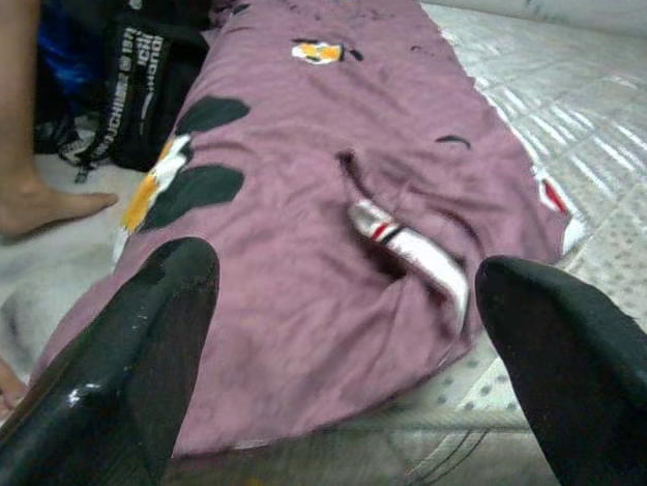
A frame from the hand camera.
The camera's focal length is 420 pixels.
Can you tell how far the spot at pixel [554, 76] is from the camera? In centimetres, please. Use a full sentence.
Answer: From the look of it, the spot at pixel [554, 76] is 89.0 centimetres from the camera.
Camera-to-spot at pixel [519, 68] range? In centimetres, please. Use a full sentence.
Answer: The camera sees the spot at pixel [519, 68] at a depth of 89.5 centimetres.
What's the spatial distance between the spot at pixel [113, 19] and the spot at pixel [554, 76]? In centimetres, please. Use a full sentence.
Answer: The distance of the spot at pixel [113, 19] from the spot at pixel [554, 76] is about 97.9 centimetres.
